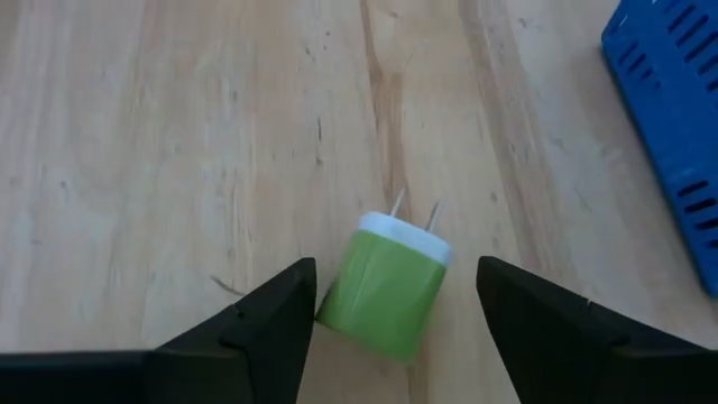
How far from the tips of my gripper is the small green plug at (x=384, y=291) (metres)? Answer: 0.018 m
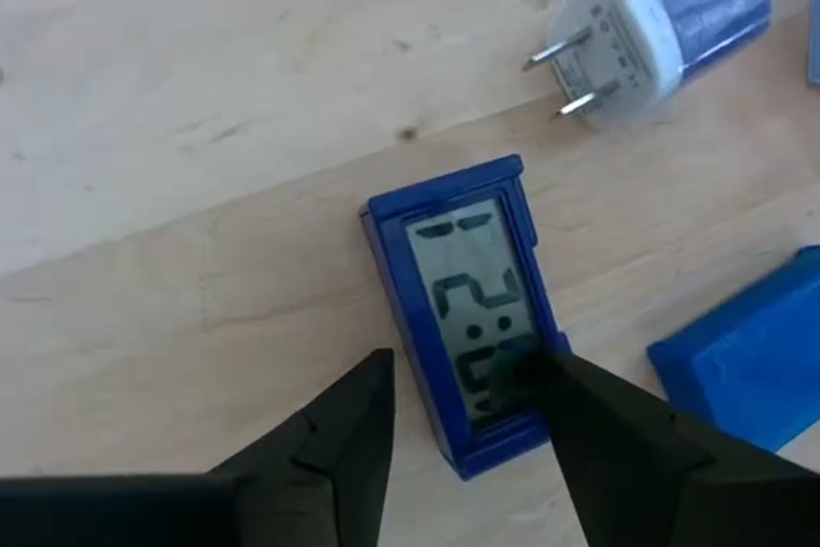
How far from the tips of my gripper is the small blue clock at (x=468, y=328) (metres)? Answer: 0.015 m
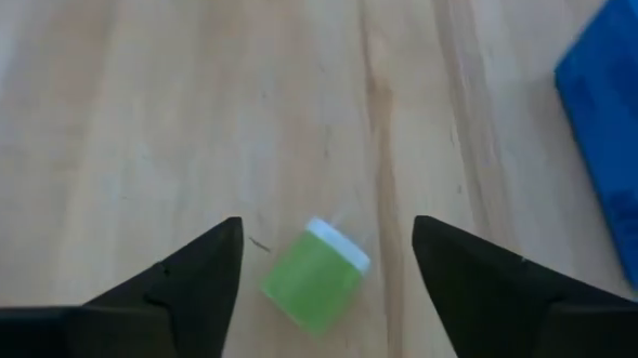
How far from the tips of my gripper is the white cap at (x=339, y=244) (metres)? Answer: 0.024 m
